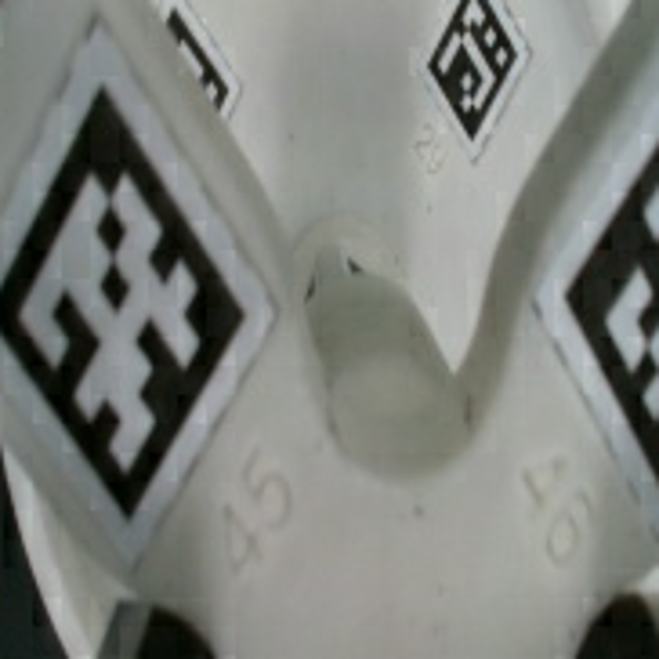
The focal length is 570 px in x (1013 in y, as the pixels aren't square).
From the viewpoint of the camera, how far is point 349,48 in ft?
0.570

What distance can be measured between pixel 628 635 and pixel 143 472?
61 mm

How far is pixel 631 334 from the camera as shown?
6.5 cm

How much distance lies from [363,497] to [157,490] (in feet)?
0.080

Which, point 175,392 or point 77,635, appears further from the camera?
point 77,635

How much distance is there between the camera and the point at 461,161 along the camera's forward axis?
0.592 feet

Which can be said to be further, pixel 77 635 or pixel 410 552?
pixel 77 635

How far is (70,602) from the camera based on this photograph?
0.181 m

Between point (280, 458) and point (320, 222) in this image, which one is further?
point (320, 222)

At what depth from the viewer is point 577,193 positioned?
6.2 cm

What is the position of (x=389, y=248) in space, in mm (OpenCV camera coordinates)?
(19, -15, 183)

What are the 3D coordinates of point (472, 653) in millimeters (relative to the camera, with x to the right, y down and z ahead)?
(19, 24, 74)

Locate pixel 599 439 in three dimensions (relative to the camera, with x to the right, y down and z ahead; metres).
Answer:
(0.032, 0.007, 0.067)

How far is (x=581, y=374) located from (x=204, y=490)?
4.5 centimetres

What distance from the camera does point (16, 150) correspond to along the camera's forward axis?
60 millimetres

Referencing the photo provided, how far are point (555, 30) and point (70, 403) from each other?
159 mm

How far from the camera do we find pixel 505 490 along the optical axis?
0.069m

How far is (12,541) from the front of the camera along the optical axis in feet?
0.635

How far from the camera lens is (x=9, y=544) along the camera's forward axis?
7.62 inches

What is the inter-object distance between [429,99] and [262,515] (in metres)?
0.127
